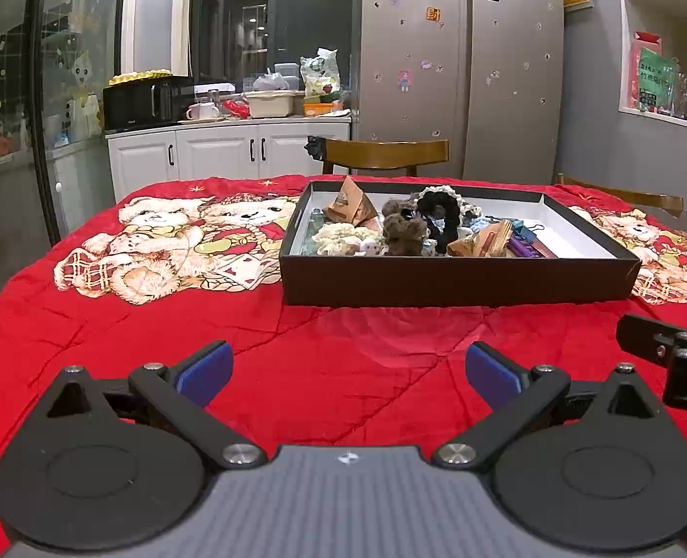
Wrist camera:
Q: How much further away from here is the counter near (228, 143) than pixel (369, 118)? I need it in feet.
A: Roughly 1.2 feet
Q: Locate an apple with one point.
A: Not in this picture
